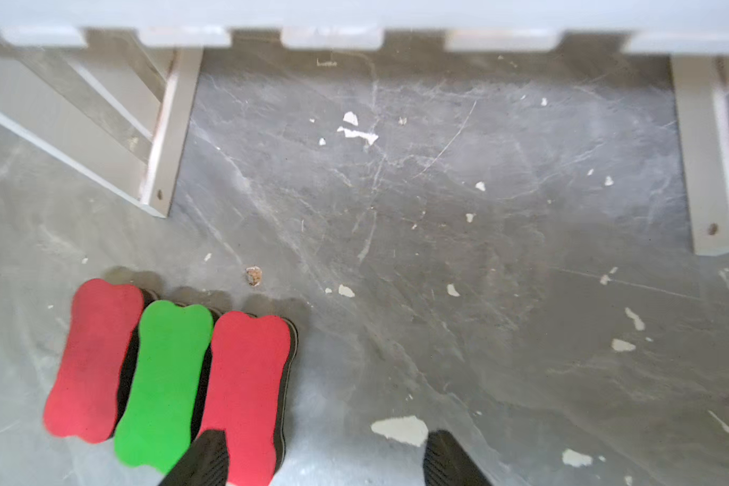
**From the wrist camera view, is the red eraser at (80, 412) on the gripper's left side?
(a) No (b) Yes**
(b)

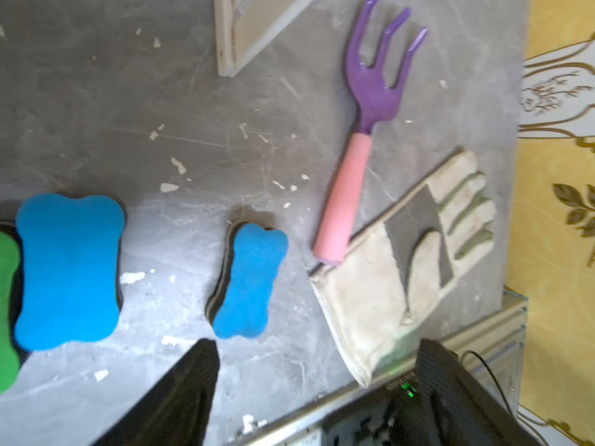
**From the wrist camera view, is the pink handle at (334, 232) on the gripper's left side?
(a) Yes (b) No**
(b)

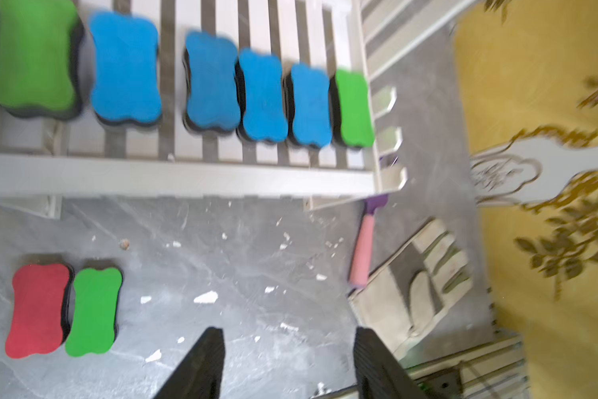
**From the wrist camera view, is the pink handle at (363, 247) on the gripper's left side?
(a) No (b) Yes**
(a)

